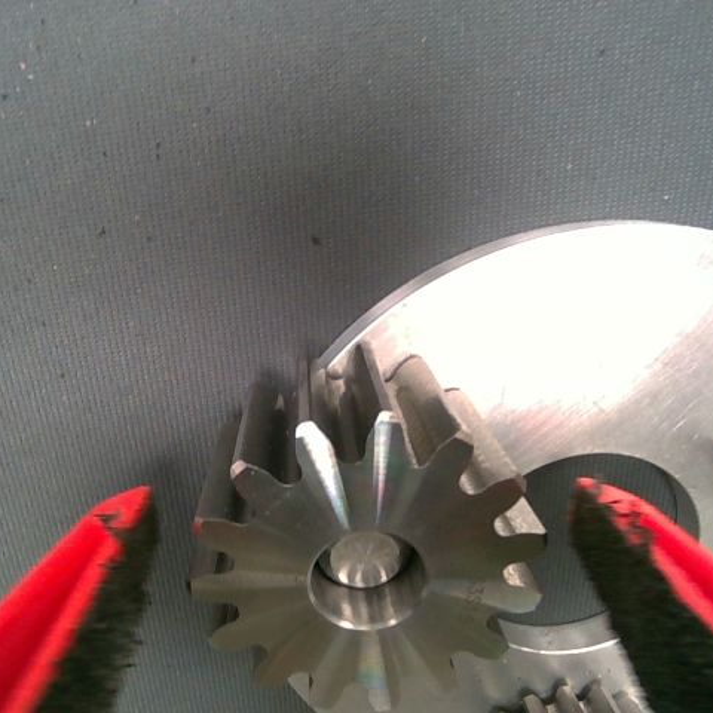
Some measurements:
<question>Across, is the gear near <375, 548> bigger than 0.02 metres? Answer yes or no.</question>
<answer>yes</answer>
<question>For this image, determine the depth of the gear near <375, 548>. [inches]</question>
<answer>3.3</answer>
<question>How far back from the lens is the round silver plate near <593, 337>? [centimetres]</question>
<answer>10.0</answer>
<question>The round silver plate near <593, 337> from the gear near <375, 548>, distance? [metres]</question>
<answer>0.053</answer>
